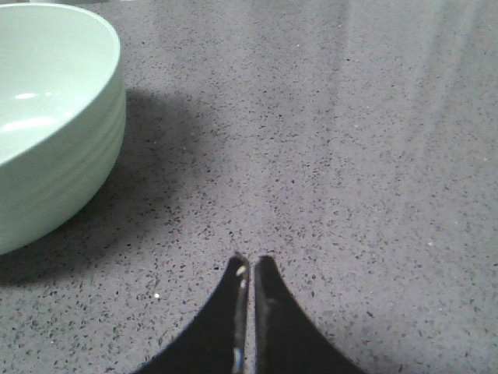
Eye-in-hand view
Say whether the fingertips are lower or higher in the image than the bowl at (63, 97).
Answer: lower
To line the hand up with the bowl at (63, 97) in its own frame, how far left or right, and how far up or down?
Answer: 0.149 metres to the left; 0.023 metres up
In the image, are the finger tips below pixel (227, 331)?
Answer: no
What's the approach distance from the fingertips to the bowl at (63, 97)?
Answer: about 0.216 metres
